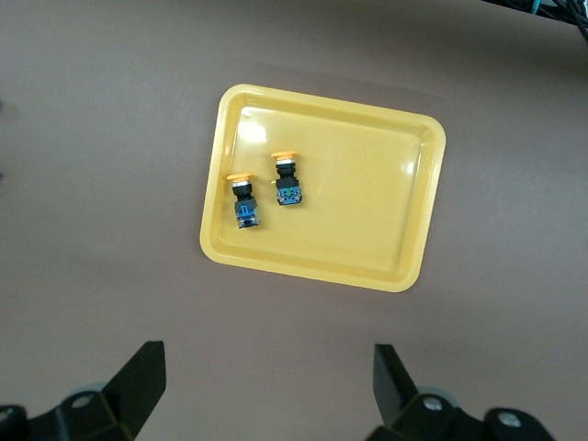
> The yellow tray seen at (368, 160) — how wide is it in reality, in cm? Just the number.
33.6
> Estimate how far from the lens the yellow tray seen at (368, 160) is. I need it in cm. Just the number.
54.5
